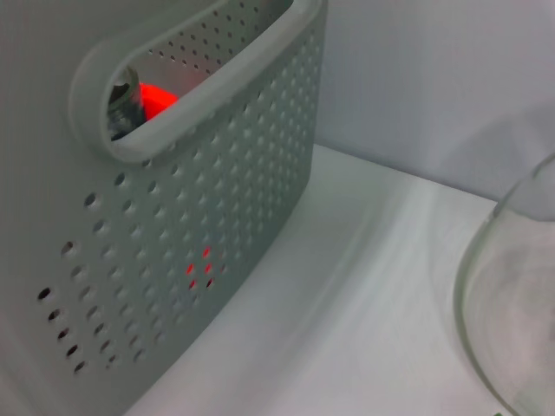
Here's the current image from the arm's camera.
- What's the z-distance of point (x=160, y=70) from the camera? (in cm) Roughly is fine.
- 36 centimeters.
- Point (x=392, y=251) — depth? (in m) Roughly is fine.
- 0.28 meters.
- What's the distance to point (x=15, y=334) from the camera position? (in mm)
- 139 millimeters.
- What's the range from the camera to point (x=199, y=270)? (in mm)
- 209 millimeters.
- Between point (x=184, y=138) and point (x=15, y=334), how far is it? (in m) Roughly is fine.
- 0.07 meters.
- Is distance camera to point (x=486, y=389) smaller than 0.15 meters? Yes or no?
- No.
